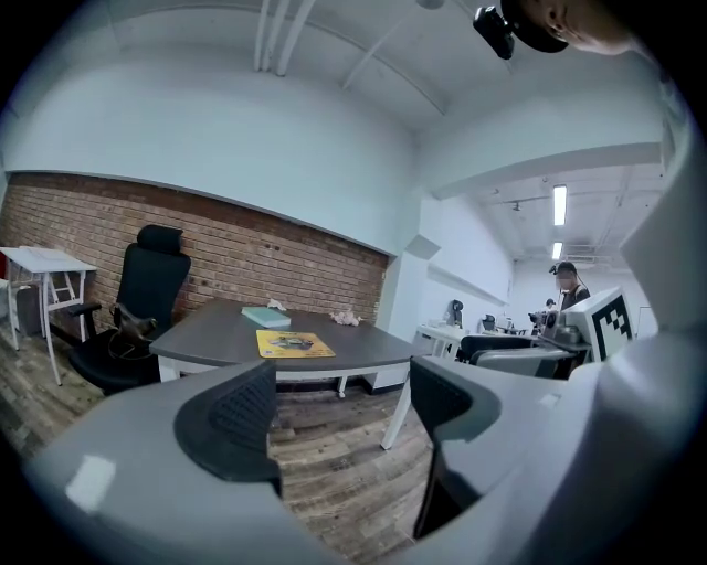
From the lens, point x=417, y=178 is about 170.7 cm away.
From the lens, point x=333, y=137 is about 118.3 cm away.
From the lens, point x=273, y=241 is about 115.8 cm away.
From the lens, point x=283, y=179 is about 102.9 cm away.
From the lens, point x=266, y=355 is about 48.8 cm away.
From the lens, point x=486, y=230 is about 298.6 cm away.
